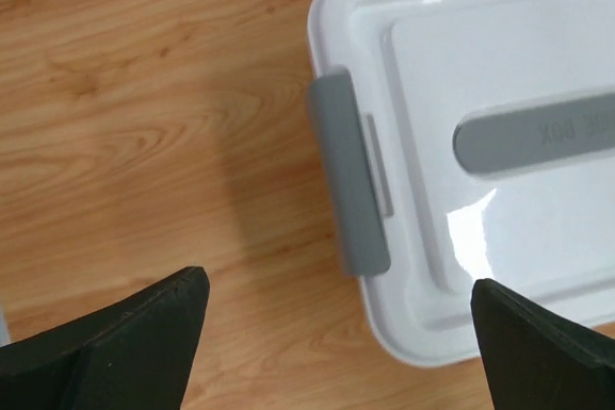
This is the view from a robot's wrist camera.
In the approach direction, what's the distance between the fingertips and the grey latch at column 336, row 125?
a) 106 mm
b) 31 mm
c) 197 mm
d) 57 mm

a

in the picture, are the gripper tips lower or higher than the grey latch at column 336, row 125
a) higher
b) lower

b

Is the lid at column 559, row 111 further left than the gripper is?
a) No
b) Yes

a

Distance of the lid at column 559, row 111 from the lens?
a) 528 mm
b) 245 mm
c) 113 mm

b

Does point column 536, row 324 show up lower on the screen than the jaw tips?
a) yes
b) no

a

